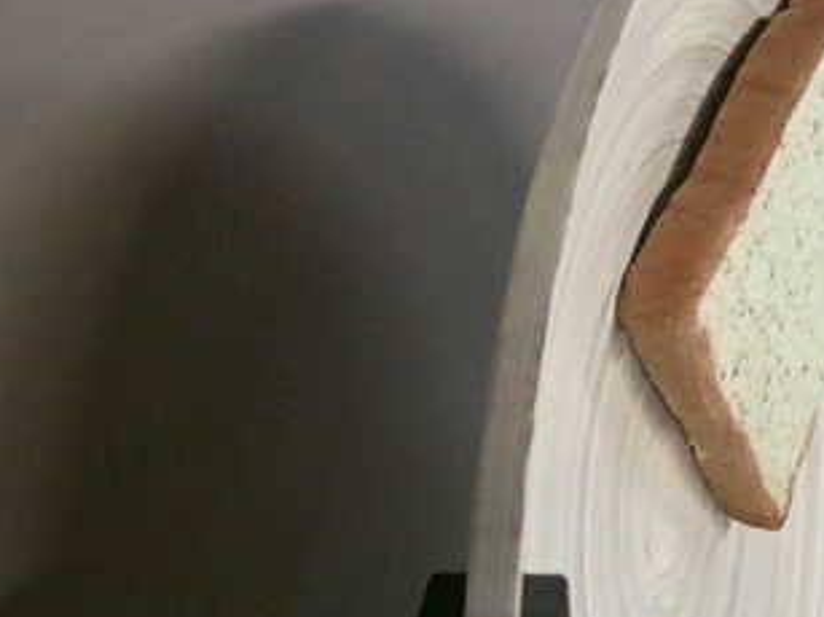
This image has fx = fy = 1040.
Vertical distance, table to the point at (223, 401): 0 centimeters.
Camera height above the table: 16 centimeters.
